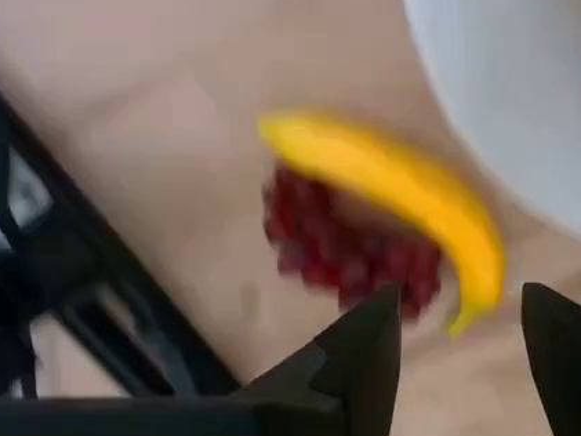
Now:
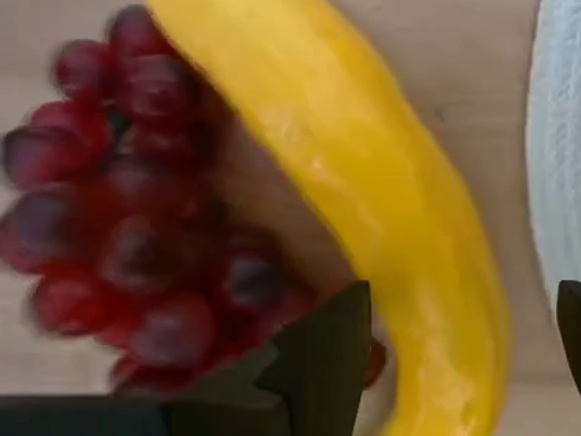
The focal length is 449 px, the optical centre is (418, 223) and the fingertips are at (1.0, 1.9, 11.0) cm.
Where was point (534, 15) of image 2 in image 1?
[428, 83]
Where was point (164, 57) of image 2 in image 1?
[300, 179]
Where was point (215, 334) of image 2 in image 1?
[368, 267]
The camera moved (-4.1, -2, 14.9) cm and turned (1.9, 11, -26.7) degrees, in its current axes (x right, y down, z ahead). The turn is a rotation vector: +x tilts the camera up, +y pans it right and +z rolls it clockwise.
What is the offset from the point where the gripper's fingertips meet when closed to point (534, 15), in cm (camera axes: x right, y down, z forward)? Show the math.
In image 1: (428, 83)
Lens distortion: small
Without the rotation = (428, 83) rotated by (-1.9, -11, 26.7) degrees = (403, 98)
Parallax in x = 403 - 534 = -131 px
Pixels from centre = 403 - 418 = -15 px
Depth = (focal length · move right - pixels from centre · move ahead) / parallax = (449 · (-4.1) - (-15) · 14.9) / (-131) = (-1840.9 - (-223.5)) / (-131) = -1617.4 / (-131) = 12.3 cm
Right of the camera = (x - centre x) · depth / focal length = (534 - 418) · 12.3 / 449 = 3.2 cm
Down from the camera = (y - centre y) · depth / focal length = (15 - 223) · 12.3 / 449 = -5.7 cm
Offset = (right, down, depth) - fingertips = (3.2, -5.7, 12.3) - (1.0, 1.9, 11.0) = (2.2, -7.6, 1.3) cm
Would closing now pinch that exact spot? no
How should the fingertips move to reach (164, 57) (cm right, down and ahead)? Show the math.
In image 1: (300, 179)
Lens distortion: small
Without the rotation = (300, 179) rotated by (-1.9, -11, 26.7) degrees = (238, 119)
Parallax in x = 238 - 164 = 74 px
Pixels from centre = 238 - 418 = -180 px
Depth = (focal length · move right - pixels from centre · move ahead) / parallax = (449 · (-4.1) - (-180) · 14.9) / 74 = (-1840.9 - (-2682)) / 74 = 841.1 / 74 = 11.4 cm
Right of the camera = (x - centre x) · depth / focal length = (164 - 418) · 11.4 / 449 = -6.4 cm
Down from the camera = (y - centre y) · depth / focal length = (57 - 223) · 11.4 / 449 = -4.2 cm
Offset = (right, down, depth) - fingertips = (-6.4, -4.2, 11.4) - (1.0, 1.9, 11.0) = (-7.4, -6.1, 0.4) cm
Would closing now pinch that exact spot? no
